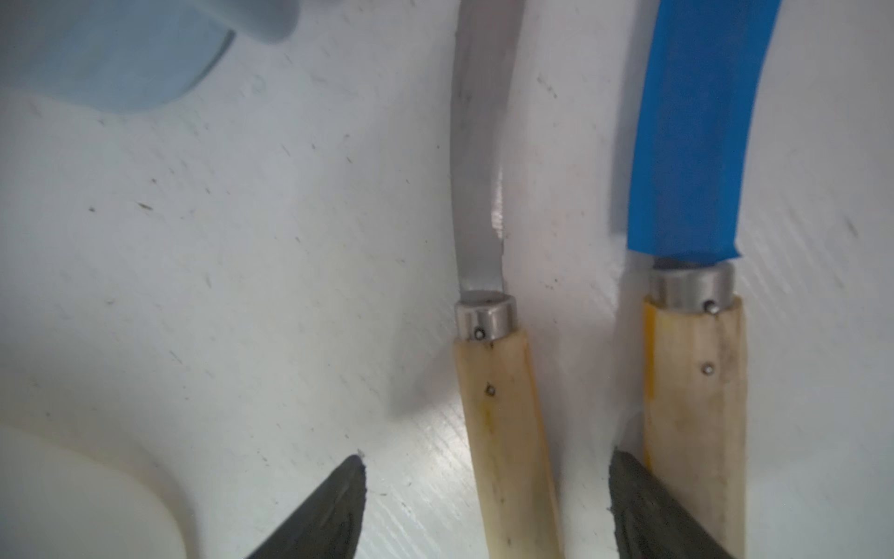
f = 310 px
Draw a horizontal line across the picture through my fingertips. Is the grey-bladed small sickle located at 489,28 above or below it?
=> The grey-bladed small sickle located at 489,28 appears above the fingertips in the picture.
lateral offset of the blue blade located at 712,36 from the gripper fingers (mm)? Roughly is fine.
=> 45 millimetres to the right.
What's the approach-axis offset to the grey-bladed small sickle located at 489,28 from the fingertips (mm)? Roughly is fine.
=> Around 26 millimetres.
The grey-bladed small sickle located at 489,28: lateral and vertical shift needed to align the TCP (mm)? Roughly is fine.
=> 1 millimetre to the right, 106 millimetres up.
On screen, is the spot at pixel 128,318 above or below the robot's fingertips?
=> The spot at pixel 128,318 appears above the robot's fingertips in the picture.
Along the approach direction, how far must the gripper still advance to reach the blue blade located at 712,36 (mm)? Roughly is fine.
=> Around 17 millimetres.
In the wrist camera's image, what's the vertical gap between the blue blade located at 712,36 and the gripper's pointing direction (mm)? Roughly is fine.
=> 103 millimetres up.
